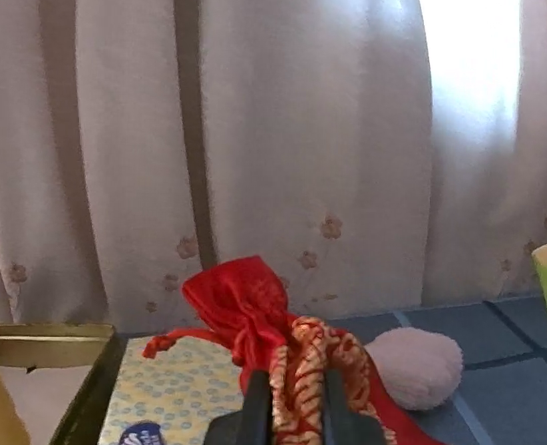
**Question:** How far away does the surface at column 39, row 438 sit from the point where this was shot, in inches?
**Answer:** 7.8 in

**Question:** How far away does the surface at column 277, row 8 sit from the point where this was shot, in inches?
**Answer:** 11.4 in

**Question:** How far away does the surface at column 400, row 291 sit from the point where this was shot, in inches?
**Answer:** 14.6 in

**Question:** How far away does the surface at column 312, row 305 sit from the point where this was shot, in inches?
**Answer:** 14.8 in

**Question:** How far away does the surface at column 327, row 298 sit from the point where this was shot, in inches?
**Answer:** 14.7 in

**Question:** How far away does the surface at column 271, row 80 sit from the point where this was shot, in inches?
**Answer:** 12.1 in

